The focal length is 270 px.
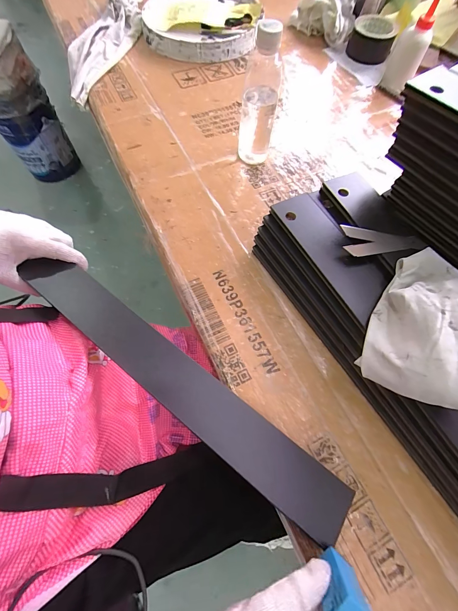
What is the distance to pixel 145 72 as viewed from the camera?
570 mm

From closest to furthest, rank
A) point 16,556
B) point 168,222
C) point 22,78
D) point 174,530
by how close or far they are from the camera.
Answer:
point 16,556
point 174,530
point 168,222
point 22,78

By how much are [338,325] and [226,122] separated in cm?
44.3

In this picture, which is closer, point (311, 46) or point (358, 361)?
point (358, 361)

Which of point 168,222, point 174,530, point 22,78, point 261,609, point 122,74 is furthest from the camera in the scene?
point 22,78

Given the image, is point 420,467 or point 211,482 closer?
point 420,467

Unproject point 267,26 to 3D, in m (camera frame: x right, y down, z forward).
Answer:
(0.046, -0.331, 0.324)

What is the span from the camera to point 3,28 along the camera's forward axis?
2.963ft

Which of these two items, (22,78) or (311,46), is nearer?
(311,46)

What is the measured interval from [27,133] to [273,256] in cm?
134.0

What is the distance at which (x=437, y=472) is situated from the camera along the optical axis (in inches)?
11.24

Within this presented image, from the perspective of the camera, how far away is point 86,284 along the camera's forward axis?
14.70 inches

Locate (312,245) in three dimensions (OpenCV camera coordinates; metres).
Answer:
(0.110, -0.079, 0.360)

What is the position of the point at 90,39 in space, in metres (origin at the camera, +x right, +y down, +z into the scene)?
(-0.296, -0.568, 0.582)

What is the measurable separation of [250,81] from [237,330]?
1.206ft

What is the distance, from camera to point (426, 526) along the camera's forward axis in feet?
0.91

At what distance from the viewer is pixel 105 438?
35.2 cm

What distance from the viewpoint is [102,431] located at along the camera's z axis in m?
0.36

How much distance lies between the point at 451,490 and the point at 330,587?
16.5 centimetres

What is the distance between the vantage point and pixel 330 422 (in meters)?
0.32

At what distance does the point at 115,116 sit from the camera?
530 mm

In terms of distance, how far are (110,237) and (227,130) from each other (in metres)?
0.99

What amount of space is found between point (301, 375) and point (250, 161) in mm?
377
